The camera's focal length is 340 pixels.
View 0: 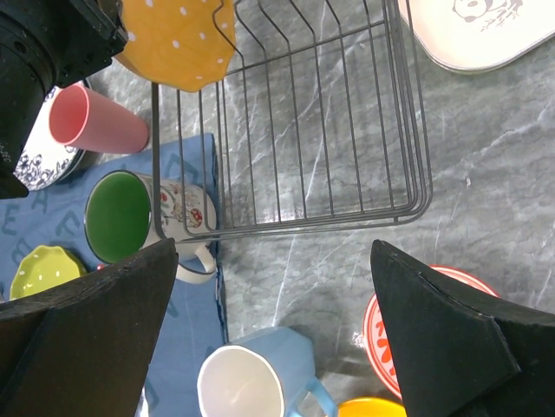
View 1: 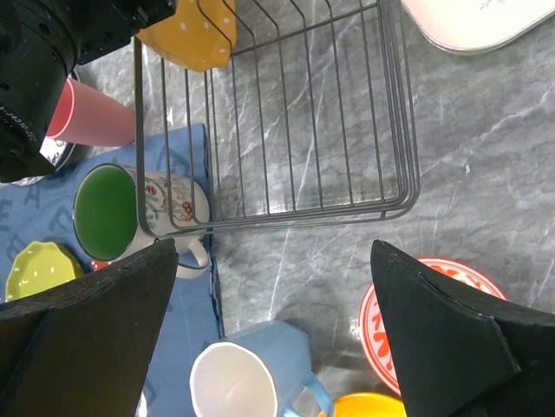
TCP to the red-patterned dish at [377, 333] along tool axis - 1.9 cm
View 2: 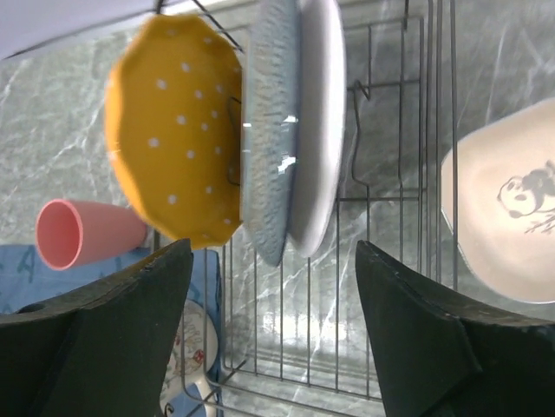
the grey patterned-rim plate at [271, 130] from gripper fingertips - 6.7 cm
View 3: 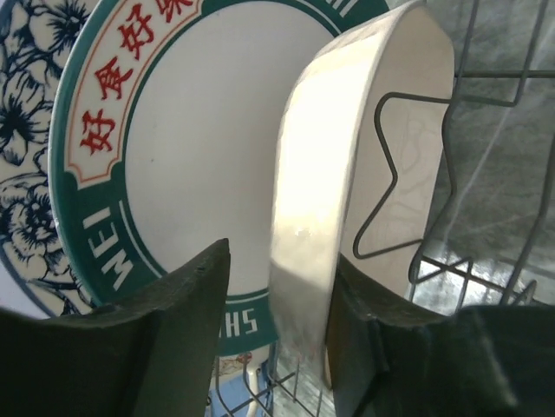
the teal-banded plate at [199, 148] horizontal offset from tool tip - 3.2 cm to the left
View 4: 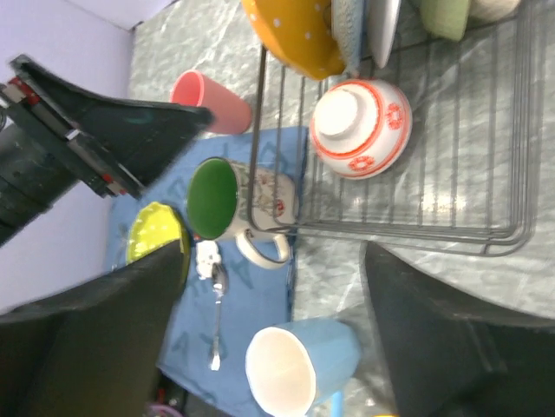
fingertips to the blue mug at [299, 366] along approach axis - 2.0 cm
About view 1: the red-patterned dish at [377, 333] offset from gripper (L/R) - 8.2 cm to the right
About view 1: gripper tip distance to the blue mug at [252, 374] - 21.5 cm
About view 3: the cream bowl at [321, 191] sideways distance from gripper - 1.6 cm to the right
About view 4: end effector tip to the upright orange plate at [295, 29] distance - 26.6 cm
